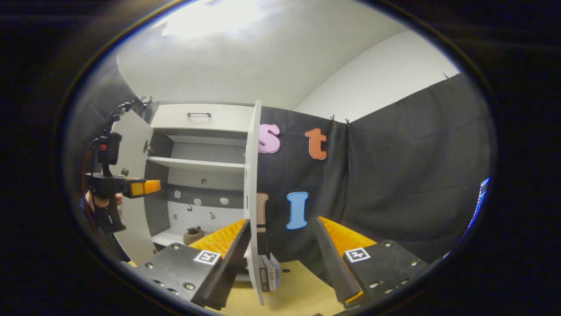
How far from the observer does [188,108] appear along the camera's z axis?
1.786 ft

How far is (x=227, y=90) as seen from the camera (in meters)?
2.381

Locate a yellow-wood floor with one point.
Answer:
(298, 285)

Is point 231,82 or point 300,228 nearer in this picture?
point 300,228

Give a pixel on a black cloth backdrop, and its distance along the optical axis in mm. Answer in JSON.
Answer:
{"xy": [394, 175], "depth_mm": 734}

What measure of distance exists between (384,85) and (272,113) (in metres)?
1.321

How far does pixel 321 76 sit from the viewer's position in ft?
6.747

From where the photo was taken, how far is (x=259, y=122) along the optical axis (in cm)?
34.9

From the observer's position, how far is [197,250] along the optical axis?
0.063m

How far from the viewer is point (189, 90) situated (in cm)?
209.4

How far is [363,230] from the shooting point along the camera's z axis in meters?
0.851

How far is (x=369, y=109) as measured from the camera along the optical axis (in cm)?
123.6

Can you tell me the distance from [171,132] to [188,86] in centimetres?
245.6

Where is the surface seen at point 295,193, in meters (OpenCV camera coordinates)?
(0.102, 0.262, 0.975)

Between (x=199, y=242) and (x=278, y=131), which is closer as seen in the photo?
(x=199, y=242)

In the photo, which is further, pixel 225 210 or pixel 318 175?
pixel 318 175

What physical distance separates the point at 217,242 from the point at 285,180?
0.895m

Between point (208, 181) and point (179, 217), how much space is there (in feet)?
1.133

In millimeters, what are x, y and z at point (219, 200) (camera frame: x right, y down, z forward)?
(-364, 262, 750)
